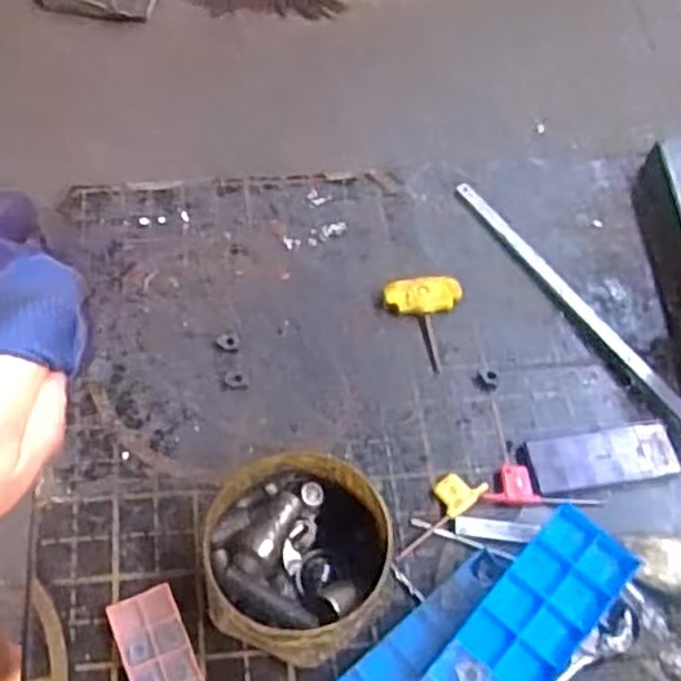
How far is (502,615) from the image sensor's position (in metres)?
0.481

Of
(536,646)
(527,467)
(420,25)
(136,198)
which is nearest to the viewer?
(536,646)

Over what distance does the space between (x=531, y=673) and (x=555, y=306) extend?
26.6 centimetres

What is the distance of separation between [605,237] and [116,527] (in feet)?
1.415

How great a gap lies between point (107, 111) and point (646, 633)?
1.639 m

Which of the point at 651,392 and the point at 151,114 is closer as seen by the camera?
the point at 651,392

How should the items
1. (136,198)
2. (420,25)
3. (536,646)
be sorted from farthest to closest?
(420,25) → (136,198) → (536,646)

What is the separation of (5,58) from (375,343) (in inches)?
61.71

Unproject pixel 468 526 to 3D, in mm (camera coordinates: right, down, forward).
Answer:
(82, 120, 528)

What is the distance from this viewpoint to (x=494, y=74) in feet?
5.895

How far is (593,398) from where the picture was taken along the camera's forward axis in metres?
0.585

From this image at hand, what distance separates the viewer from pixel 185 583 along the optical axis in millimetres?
499

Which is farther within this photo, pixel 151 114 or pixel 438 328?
pixel 151 114

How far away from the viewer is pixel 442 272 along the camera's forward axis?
619mm

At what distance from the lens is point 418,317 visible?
1.979ft

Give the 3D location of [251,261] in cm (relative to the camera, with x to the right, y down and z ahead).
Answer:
(-6.9, -6.1, 62.0)

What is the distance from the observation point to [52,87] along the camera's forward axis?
1.794 m

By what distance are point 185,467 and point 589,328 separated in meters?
0.311

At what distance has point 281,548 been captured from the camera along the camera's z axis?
0.490 metres

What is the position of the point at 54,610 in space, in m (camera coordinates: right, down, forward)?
(-0.178, 0.168, 0.483)

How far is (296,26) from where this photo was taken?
176.7 cm

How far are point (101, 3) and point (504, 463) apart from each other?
1.594 metres

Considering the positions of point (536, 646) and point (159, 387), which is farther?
point (159, 387)
